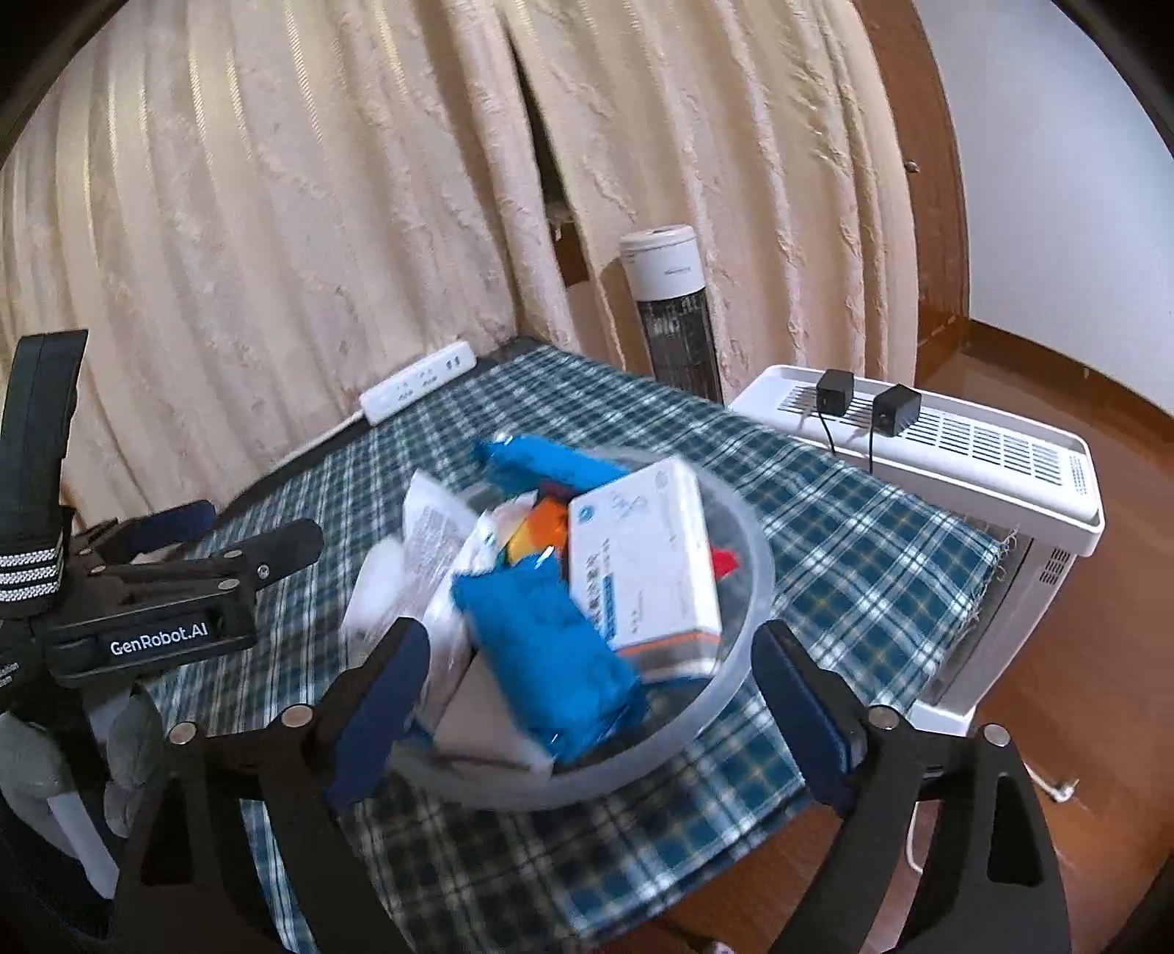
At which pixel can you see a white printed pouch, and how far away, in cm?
(434,535), 22cm

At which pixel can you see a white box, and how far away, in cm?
(642,557), 19cm

